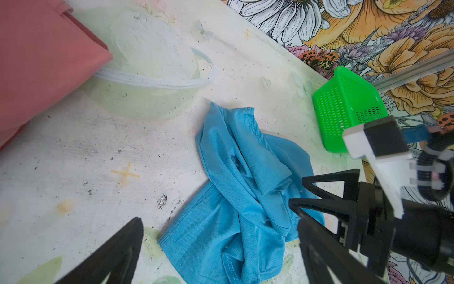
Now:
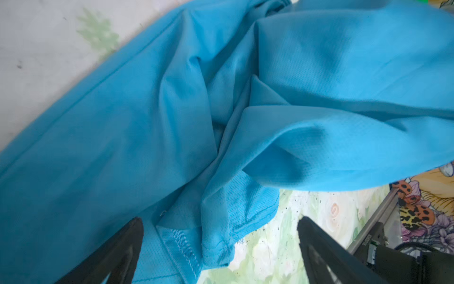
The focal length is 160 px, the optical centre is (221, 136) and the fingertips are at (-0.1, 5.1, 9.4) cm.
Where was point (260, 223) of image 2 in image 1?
[272, 274]
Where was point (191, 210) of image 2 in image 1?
[240, 249]
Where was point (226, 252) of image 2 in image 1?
[256, 281]
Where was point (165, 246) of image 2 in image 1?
[223, 265]
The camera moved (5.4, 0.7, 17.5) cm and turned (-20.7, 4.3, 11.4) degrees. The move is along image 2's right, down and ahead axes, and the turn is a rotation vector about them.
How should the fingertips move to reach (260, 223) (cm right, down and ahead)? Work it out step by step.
Same point in image 1: (272, 274)
Lens distortion: small, but non-square pixels can throw off triangulation
Depth by eye ≈ 15.7 cm
Right of the camera ≈ 3.8 cm
Down from the camera ≈ 7.9 cm
From the fingertips = (right, down, depth) − fingertips = (3.8, 7.9, 15.7) − (-0.1, 5.1, 9.4) = (3.9, 2.8, 6.3) cm
Between the fingers? no
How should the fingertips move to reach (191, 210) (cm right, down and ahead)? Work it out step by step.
Same point in image 1: (240, 249)
Lens distortion: small
Corrected for the turn = (240, 249) rotated by (20.7, -4.3, -11.4) degrees = (239, 174)
Shift in x = 239 − 191 = 48 px
Pixels from centre = 239 − 221 = 18 px
Depth = (focal length × move right − pixels from centre × move ahead) ÷ shift = (160 × 5.4 − 18 × 17.5) ÷ 48 = (864 − 315) ÷ 48 = 549 ÷ 48 = 11.4 cm
Right of the camera ≈ -2.1 cm
Down from the camera ≈ 4.9 cm
From the fingertips = (right, down, depth) − fingertips = (-2.1, 4.9, 11.4) − (-0.1, 5.1, 9.4) = (-2.0, -0.2, 2.0) cm
Between the fingers? no
